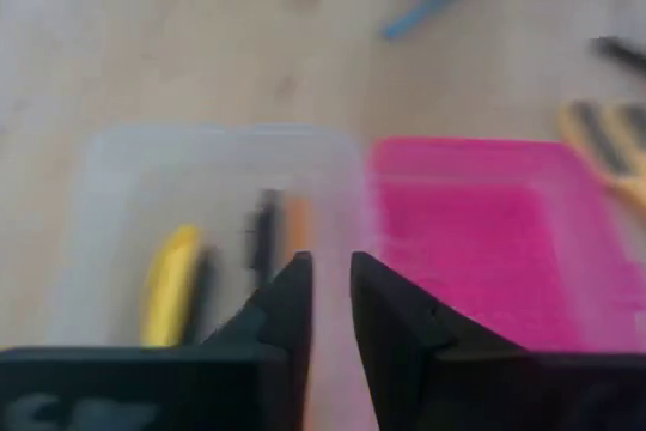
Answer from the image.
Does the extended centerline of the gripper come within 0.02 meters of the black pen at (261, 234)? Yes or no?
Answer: no
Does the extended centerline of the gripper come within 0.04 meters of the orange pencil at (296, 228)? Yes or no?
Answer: yes
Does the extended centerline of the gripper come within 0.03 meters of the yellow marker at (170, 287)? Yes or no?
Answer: no
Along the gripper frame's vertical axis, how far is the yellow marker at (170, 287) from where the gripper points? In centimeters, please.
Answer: 3.5 centimeters down
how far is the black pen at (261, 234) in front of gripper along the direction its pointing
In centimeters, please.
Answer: 8.4 centimeters
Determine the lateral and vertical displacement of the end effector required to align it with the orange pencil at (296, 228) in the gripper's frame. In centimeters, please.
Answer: 0.9 centimeters to the left, 2.2 centimeters down
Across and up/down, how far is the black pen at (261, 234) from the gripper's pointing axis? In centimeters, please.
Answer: 2.6 centimeters to the left, 2.2 centimeters down
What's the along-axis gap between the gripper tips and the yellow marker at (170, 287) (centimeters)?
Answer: 5.3 centimeters
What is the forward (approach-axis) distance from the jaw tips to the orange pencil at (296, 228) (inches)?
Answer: 3.6 inches
